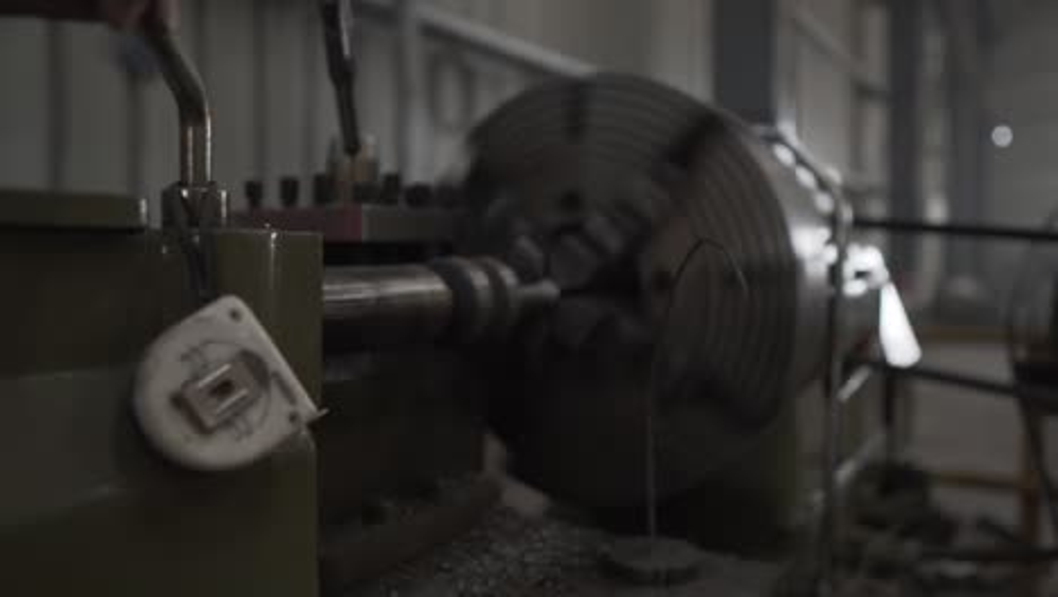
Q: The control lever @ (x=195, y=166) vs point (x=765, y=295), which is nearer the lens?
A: The control lever @ (x=195, y=166)
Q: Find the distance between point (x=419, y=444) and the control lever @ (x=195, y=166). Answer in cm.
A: About 44.2 cm
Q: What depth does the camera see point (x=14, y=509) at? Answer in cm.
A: About 73.4 cm
